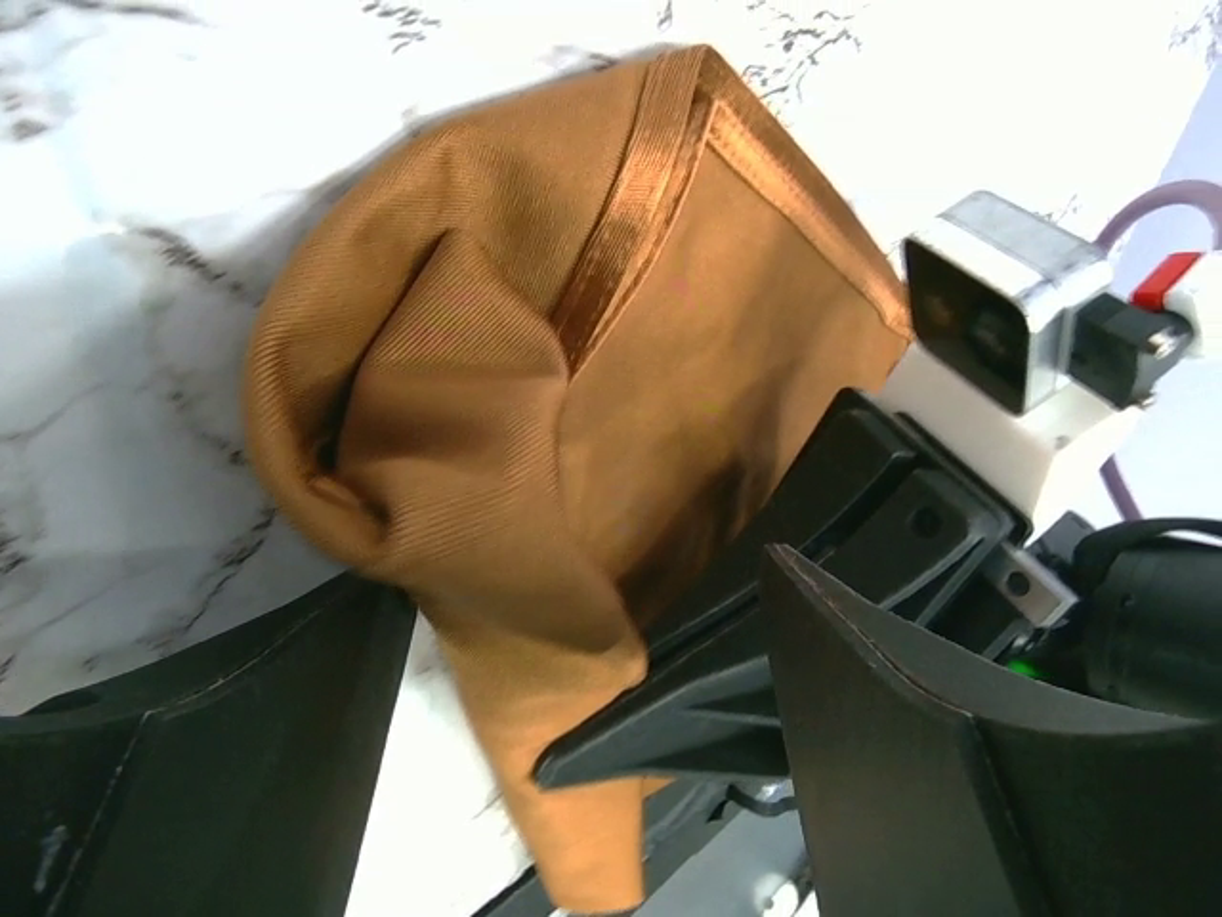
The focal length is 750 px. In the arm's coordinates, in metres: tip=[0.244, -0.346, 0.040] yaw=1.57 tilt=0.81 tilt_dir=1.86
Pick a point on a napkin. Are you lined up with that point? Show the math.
Napkin: at (575, 440)
Spot straight below the gripper: (584, 561)
Gap right in the picture ≈ 0.018 m
Gap up in the picture ≈ 0.009 m
Picture right, in the arm's axes = (cos(yaw), sin(yaw)) = (cos(1.57), sin(1.57)) = (0.001, 1.000)
Picture up, in the arm's axes = (-sin(yaw), cos(yaw)) = (-1.000, 0.001)
Move = gap right × picture right + gap up × picture up = 0.018 × (0.001, 1.000) + 0.009 × (-1.000, 0.001) = (-0.009, 0.018) m
New position = tip + move = (0.244, -0.346) + (-0.009, 0.018) = (0.235, -0.328) m
Distance to move = √((-0.009)² + 0.018²) = 0.02012 m
Lined up (within 0.02 m)? 0.02012 ≥ 0.02, so no
